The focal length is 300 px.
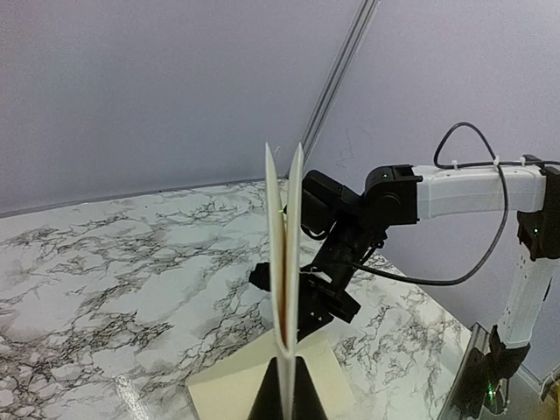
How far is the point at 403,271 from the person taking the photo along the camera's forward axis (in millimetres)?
777

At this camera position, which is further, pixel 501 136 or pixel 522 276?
pixel 501 136

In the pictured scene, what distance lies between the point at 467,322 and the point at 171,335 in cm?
72.4

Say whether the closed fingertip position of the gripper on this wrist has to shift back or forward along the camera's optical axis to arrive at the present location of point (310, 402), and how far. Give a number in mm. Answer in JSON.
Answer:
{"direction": "back", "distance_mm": 29}

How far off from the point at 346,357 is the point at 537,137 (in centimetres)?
62.8

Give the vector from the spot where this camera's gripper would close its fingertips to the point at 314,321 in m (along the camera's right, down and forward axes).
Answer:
(0.034, 0.075, 0.250)

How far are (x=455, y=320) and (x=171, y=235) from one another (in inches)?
26.60

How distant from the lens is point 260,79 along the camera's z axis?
659 mm

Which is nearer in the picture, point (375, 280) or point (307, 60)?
point (375, 280)

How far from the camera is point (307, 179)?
36.7 centimetres

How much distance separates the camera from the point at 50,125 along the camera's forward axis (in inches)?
15.18

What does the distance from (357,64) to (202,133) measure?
0.492m

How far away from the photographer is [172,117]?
1.847ft

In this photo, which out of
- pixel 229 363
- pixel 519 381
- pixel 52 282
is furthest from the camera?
pixel 519 381

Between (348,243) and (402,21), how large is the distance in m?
0.683

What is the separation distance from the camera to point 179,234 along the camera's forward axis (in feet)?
1.772

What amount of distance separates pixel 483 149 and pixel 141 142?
0.770m

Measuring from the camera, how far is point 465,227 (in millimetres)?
644

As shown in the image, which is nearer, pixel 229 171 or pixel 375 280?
pixel 375 280

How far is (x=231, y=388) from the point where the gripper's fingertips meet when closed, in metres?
0.258

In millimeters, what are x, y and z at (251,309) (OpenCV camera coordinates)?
(-55, 150, 457)

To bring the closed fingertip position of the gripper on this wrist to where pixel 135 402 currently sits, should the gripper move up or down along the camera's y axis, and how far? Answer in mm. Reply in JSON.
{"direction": "down", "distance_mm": 165}

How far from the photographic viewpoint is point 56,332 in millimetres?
285

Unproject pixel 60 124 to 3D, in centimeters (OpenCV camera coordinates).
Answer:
(-39.6, -16.1, 40.0)

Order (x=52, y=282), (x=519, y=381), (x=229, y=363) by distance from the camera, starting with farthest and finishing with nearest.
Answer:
(x=519, y=381), (x=52, y=282), (x=229, y=363)

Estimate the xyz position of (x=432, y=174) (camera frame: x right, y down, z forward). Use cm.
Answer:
(17.3, -4.8, 31.6)

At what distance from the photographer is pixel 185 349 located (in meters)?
0.354
